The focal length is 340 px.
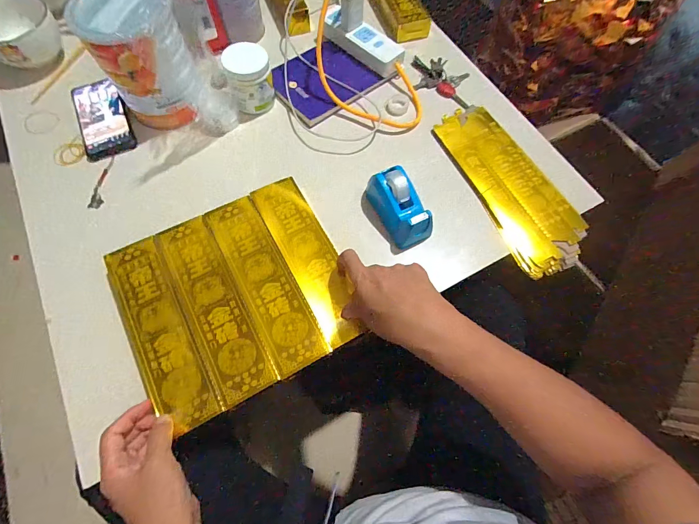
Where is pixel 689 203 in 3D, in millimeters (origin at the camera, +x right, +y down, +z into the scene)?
(628, -109, 626)

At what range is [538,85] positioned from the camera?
904mm

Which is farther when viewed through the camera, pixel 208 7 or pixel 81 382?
pixel 208 7

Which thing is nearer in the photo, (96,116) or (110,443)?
(110,443)

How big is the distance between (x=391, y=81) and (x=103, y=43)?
437mm

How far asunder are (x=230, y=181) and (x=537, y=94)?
86.2cm

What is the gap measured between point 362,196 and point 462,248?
17.2cm

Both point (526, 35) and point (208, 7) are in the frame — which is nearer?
point (208, 7)

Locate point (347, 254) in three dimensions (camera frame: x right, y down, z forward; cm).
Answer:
(-0.2, -0.8, 39.8)

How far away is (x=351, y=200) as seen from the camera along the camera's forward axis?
53.0 centimetres

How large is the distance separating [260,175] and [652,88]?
1128mm

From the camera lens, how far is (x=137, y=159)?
54.9 centimetres

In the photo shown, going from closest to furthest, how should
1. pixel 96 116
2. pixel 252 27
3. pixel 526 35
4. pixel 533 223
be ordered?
pixel 533 223 → pixel 96 116 → pixel 252 27 → pixel 526 35

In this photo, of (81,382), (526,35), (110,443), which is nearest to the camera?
(110,443)

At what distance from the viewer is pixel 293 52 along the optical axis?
0.62m

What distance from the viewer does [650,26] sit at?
0.73m

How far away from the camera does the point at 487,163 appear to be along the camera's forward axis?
21.92 inches

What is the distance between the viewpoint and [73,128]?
566 millimetres

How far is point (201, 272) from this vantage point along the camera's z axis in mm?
437

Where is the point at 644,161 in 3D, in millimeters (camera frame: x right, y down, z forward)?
(674, -230, 773)

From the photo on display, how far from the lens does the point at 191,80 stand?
52.7cm

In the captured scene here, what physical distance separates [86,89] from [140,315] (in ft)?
1.46

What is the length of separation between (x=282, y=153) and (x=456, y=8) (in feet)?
2.23
